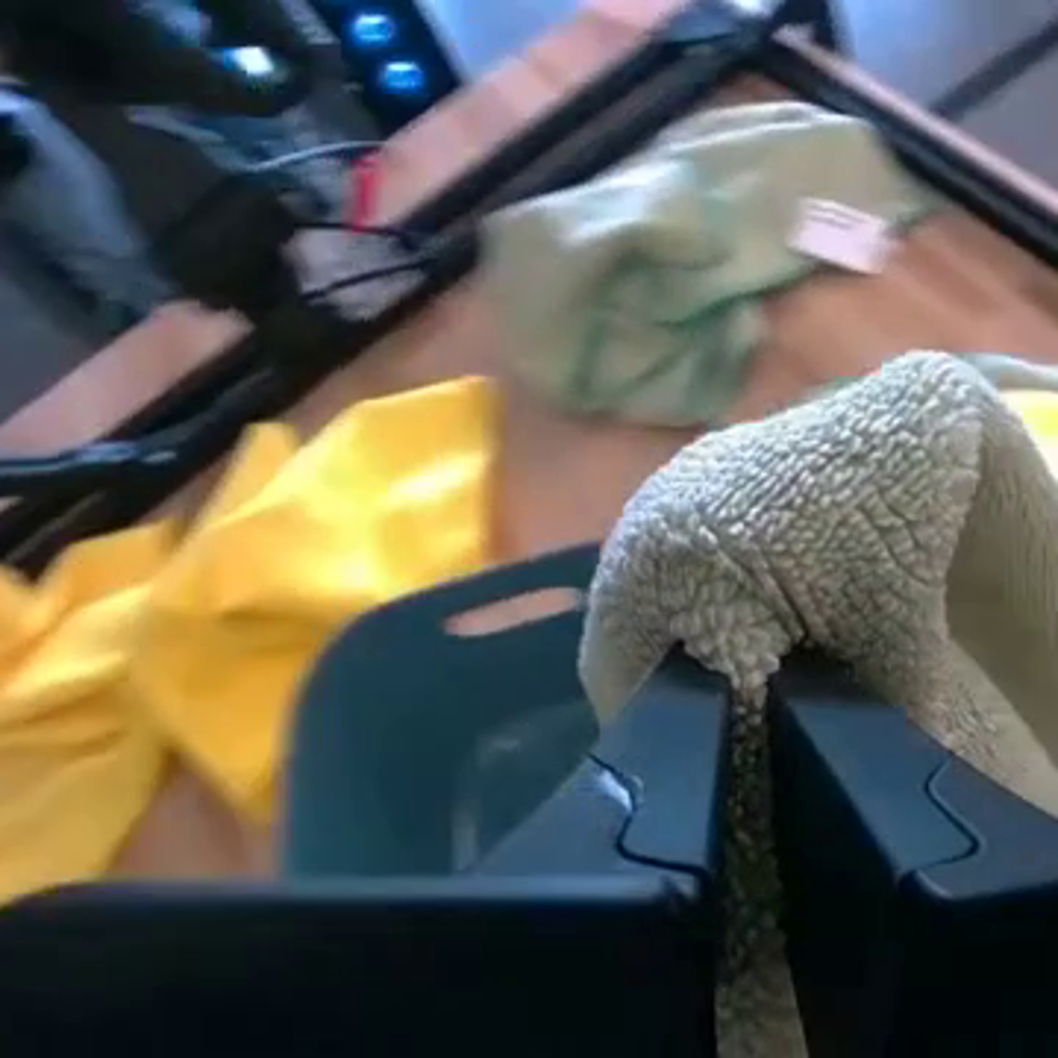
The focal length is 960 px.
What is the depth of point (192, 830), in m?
0.526
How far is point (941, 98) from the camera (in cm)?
184.9
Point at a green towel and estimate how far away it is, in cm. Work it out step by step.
Position in the image: (642, 260)
Opposite edges: (512, 364), (900, 173)
Apparent span = √((900 − 512)² + (364 − 173)²) = 432 px
Physical span ≈ 26.2 cm
Depth = focal length × physical span / apparent span = 960 × 26.2 / 432 = 58.2 cm
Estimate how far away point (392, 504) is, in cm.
56.4
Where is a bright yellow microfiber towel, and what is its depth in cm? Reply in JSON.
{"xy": [130, 659], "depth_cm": 50.7}
